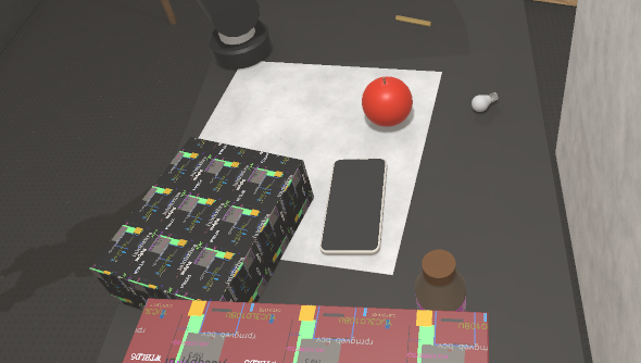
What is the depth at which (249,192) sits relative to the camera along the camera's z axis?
2.321ft

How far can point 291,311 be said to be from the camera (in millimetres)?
362

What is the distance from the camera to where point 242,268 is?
64.9cm

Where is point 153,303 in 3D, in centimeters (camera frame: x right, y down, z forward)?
(-10.0, 7.3, 38.4)

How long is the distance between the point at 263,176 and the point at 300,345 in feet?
1.276

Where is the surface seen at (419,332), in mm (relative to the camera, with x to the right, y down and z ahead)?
(55, 83, 338)

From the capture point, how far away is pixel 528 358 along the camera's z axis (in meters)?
0.593

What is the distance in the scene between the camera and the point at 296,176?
2.357 feet

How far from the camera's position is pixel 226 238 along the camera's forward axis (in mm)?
670

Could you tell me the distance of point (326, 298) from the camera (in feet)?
2.235

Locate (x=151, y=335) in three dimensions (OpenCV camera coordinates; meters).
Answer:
(-0.097, 0.089, 0.370)

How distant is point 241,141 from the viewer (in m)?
0.870

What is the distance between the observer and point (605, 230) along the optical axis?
45.57 inches
